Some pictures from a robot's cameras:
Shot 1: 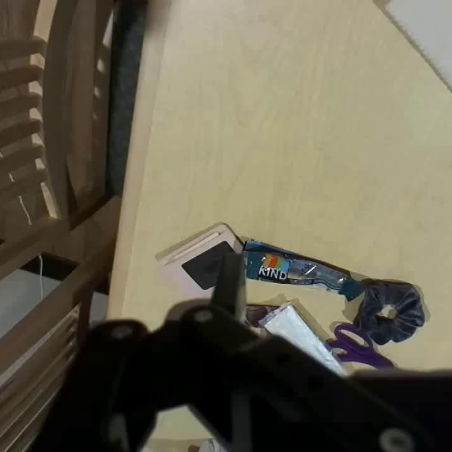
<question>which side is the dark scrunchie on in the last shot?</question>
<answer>right</answer>
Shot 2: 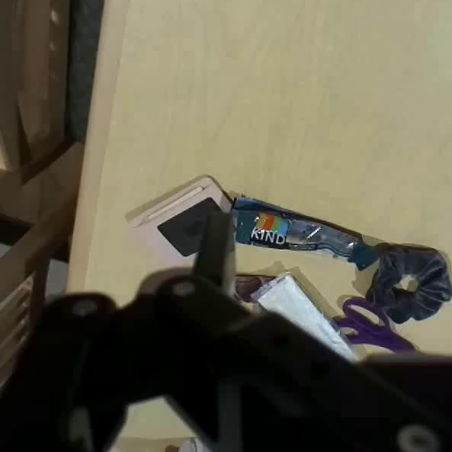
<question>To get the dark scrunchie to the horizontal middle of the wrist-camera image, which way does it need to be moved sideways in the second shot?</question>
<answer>left</answer>
